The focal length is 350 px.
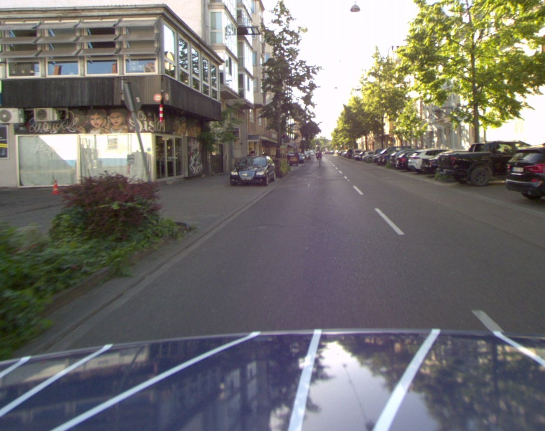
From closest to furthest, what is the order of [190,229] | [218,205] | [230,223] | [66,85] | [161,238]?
[161,238]
[190,229]
[230,223]
[218,205]
[66,85]

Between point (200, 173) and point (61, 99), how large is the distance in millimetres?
8168

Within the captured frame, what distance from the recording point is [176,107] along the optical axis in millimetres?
14972

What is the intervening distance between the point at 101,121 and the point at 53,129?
1831 mm

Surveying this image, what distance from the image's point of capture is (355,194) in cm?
1279

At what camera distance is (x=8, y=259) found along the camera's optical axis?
3863 mm

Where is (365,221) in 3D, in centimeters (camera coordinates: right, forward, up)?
(223, 815, -14)

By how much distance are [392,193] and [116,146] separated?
12.4 meters

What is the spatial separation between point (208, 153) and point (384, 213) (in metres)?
15.8

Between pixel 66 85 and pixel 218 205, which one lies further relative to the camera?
pixel 66 85

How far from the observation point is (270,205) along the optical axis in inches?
451

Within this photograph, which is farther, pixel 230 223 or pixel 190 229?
pixel 230 223

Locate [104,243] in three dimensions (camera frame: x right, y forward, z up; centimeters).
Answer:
(-238, 559, -35)

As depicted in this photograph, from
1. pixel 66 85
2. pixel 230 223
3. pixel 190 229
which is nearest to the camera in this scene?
pixel 190 229

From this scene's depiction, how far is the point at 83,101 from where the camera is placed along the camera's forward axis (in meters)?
14.3

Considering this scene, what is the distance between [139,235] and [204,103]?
13944 mm

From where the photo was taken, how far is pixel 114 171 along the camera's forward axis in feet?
55.2

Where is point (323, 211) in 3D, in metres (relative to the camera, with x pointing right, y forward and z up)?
(1.48, 9.75, 0.12)

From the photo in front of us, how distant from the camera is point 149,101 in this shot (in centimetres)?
1398

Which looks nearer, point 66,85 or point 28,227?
point 28,227

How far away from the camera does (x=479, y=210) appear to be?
9220mm

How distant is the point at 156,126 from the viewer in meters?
16.0

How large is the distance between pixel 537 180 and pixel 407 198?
4.07m
